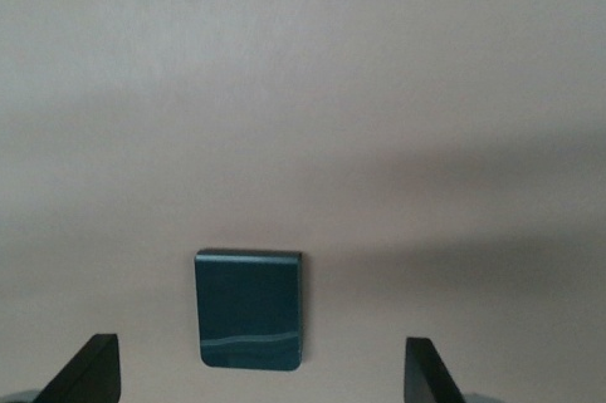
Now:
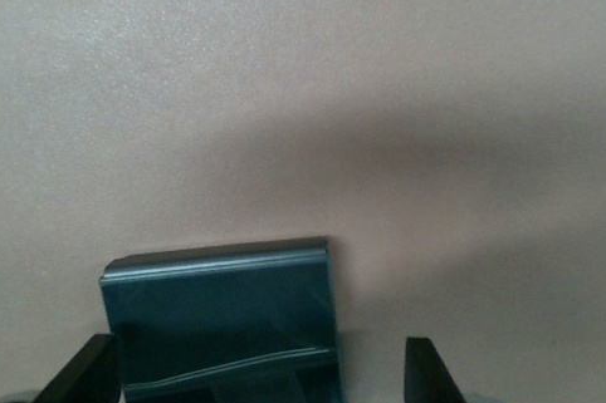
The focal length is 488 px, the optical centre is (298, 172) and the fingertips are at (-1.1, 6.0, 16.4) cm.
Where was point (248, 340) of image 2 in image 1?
[256, 318]
